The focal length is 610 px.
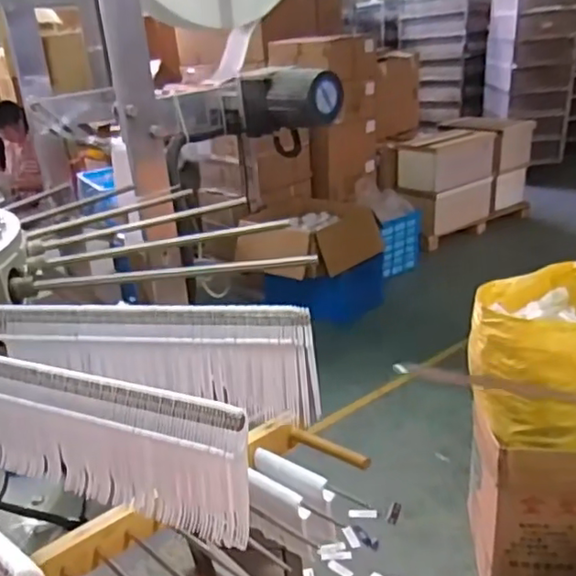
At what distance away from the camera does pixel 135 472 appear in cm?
30.5

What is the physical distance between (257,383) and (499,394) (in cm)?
120.5

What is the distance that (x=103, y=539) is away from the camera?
1.494 feet

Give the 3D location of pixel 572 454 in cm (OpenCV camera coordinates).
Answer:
(63.3, 37.4, 138.8)

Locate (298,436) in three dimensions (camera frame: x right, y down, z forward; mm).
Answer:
(9, 144, 583)

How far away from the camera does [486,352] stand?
1455 mm

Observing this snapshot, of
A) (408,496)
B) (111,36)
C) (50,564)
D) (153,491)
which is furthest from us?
(408,496)

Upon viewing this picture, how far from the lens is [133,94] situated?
77.9 cm

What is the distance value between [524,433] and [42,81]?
1.230m

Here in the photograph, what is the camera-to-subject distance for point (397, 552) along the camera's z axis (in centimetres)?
184.0

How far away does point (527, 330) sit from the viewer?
4.449 feet

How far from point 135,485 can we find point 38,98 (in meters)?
0.872

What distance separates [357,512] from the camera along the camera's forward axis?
79.23 inches

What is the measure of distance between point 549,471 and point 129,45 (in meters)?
1.245

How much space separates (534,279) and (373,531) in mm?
912

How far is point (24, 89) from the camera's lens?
0.991 meters

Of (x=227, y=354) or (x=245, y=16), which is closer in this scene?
(x=227, y=354)

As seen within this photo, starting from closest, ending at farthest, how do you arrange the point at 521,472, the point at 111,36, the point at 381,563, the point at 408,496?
the point at 111,36, the point at 521,472, the point at 381,563, the point at 408,496

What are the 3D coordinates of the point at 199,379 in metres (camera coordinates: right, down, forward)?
(-0.057, 0.059, 0.388)

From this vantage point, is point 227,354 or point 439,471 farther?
point 439,471

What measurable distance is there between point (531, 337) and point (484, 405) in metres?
0.237

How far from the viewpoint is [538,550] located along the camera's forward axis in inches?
59.73

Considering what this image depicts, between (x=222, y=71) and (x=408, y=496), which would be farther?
(x=408, y=496)
